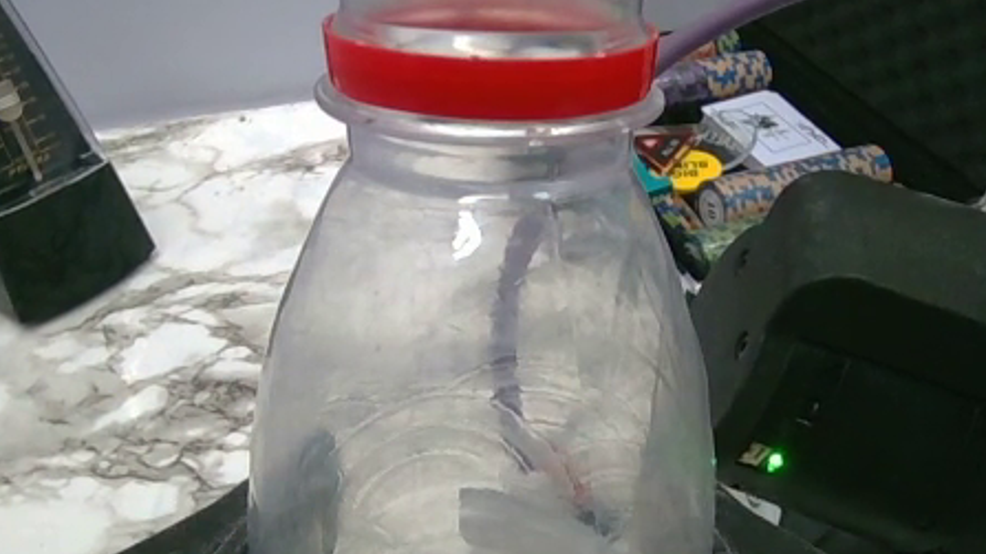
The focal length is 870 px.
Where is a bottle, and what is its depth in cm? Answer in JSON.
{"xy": [481, 473], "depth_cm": 8.3}
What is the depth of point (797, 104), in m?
0.666
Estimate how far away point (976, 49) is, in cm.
56.3
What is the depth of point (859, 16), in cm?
64.2
